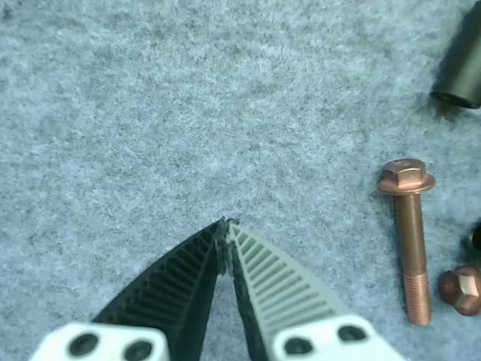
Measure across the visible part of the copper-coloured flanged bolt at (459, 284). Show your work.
True span ~ 1.8 cm
Edge pixels: (459, 267), (459, 312)
Apparent span = 312 - 267 = 45 px
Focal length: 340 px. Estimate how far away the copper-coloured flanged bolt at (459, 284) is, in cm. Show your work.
Distance from the camera = focal length * true span / apparent span = 340 * 1.8 / 45 = 13.6 cm
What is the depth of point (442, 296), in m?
0.146
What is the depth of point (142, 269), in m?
0.156
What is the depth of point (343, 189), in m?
0.143
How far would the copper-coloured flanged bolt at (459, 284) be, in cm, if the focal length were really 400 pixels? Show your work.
Distance from the camera = focal length * true span / apparent span = 400 * 1.8 / 45 = 16.0 cm
